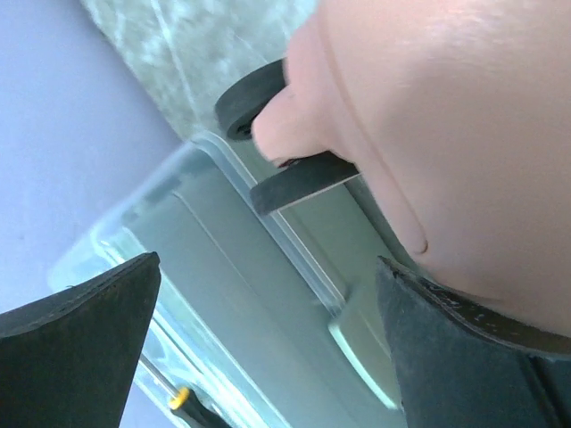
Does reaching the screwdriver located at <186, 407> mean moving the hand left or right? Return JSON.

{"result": "left"}

